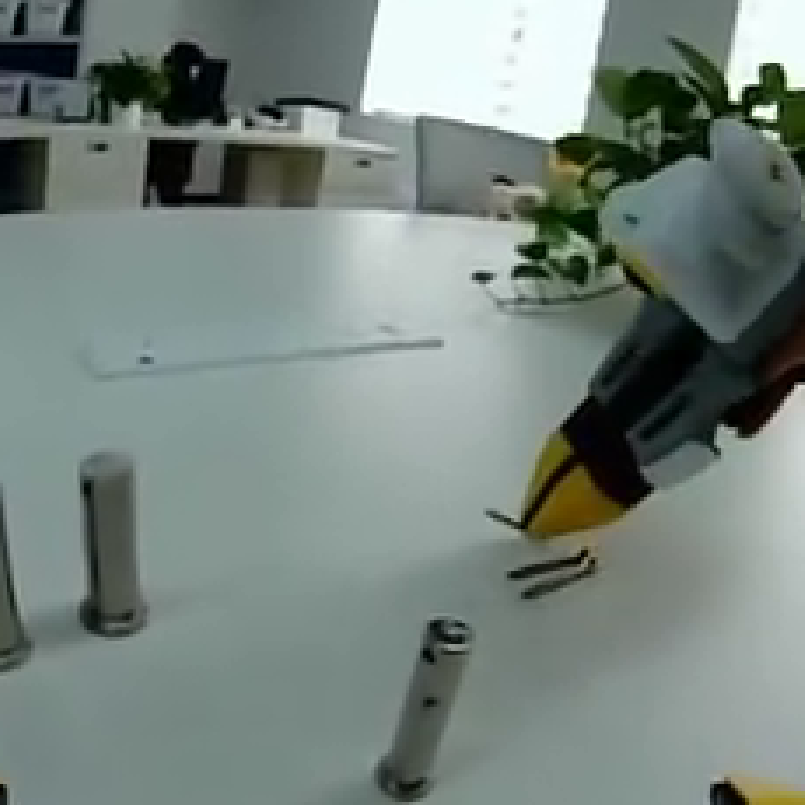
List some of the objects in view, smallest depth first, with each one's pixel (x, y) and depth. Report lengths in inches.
silver metal cylinder: [446, 645], 7.3 in
silver metal cylinder: [113, 603], 9.9 in
green potted plant: [127, 85], 118.7 in

